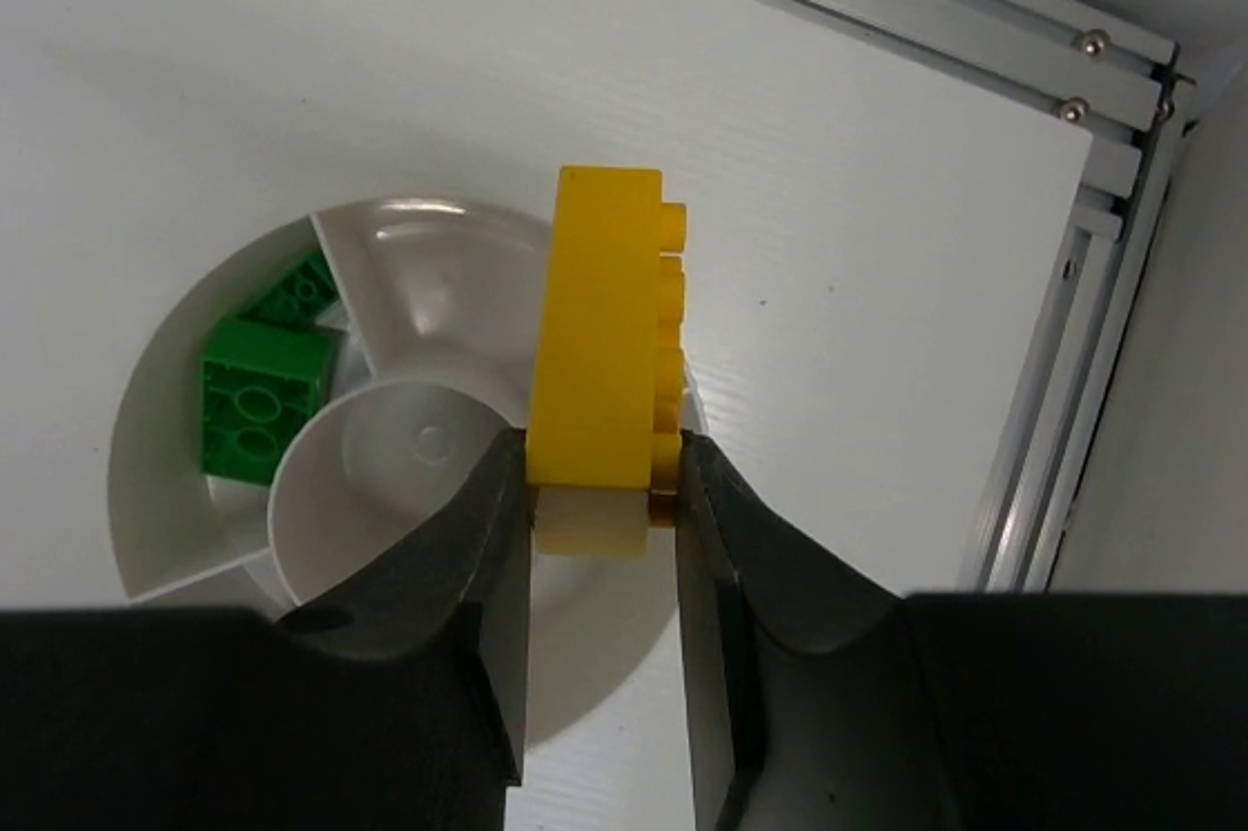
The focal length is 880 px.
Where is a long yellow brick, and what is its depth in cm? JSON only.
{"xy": [607, 339], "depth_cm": 14.0}
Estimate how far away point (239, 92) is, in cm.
29.2
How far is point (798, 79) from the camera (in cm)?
32.2
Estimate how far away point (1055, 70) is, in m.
0.35
